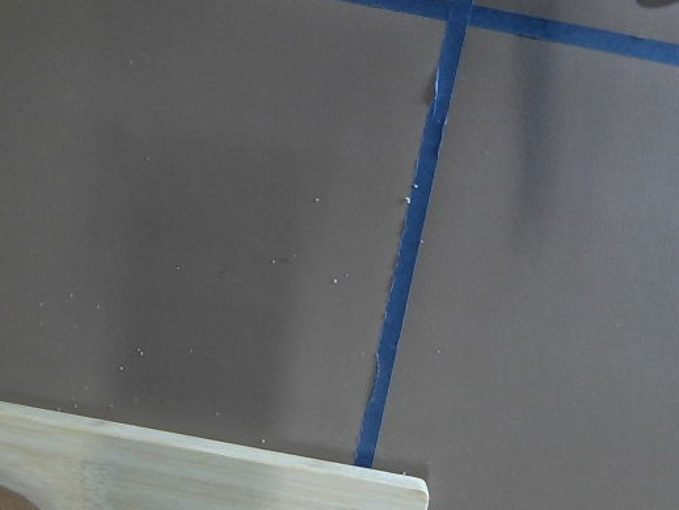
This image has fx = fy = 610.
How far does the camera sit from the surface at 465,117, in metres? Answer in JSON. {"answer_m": 0.310}
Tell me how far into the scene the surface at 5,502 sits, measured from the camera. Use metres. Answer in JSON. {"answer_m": 0.307}
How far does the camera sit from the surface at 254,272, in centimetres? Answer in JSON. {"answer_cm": 32.1}
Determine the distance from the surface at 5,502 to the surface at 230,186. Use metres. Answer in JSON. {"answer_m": 0.199}
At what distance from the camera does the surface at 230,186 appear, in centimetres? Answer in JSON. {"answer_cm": 31.8}
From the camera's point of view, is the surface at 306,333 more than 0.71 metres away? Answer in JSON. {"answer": false}
